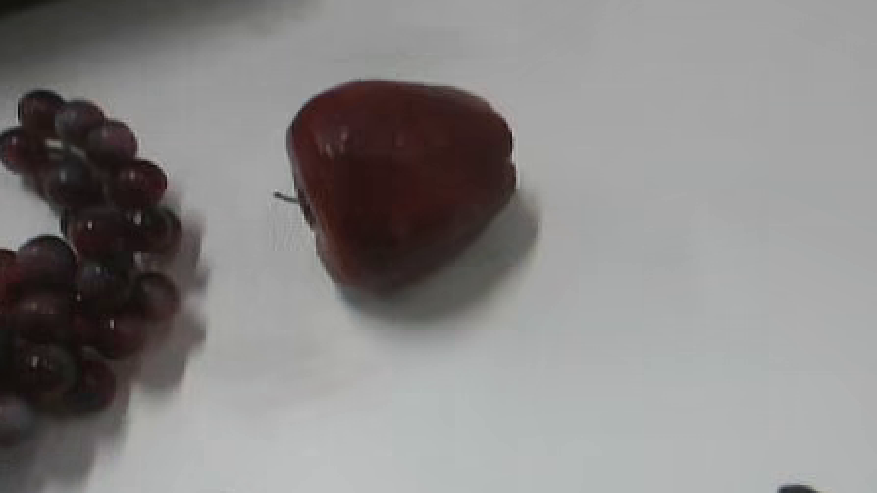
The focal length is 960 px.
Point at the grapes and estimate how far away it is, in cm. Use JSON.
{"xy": [36, 272], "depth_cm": 31.4}
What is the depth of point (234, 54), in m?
0.414
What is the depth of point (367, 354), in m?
0.354
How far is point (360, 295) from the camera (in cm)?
36.4
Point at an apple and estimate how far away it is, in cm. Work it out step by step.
Location: (399, 179)
Endpoints: (304, 215), (509, 126)
Span in pixels = sqrt((509 - 304)^2 + (215 - 126)^2) = 223 px
Physical span: about 7.7 cm
Distance = focal length * physical span / span in pixels = 960 * 7.7 / 223 = 33.1 cm
